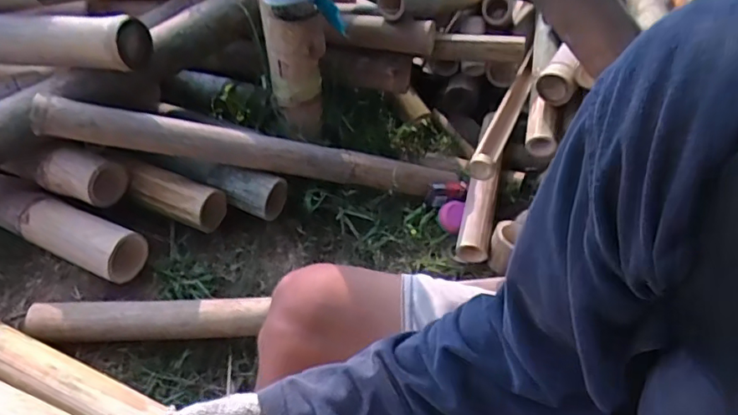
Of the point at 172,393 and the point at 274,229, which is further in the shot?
the point at 274,229

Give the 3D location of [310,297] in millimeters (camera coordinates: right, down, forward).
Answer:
(-64, 98, 581)

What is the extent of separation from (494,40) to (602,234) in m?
0.931

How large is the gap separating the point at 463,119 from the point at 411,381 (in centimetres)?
93.2

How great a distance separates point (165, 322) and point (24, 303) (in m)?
0.262

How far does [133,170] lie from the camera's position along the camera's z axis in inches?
39.10

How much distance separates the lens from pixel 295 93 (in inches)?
40.42

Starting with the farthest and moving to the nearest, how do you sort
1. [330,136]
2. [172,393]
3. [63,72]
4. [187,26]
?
[330,136]
[187,26]
[63,72]
[172,393]

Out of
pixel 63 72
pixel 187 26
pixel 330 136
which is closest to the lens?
pixel 63 72

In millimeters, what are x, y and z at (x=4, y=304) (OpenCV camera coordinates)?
(-593, 157, 869)

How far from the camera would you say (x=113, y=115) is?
2.846 feet

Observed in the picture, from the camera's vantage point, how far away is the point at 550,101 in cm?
102.6

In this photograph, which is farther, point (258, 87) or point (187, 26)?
point (258, 87)

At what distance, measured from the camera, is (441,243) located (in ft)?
3.407

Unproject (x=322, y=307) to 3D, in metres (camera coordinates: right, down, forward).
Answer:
(-0.050, 0.108, 0.575)

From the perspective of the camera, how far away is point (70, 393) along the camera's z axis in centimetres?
69.8

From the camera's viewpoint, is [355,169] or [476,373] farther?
[355,169]

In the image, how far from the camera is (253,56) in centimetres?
107.5

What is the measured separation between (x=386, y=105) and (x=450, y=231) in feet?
1.273

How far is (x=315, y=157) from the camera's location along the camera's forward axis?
1.005 metres

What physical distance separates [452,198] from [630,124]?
0.863 meters

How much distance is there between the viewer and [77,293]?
0.900m

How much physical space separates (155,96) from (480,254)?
72.4 centimetres
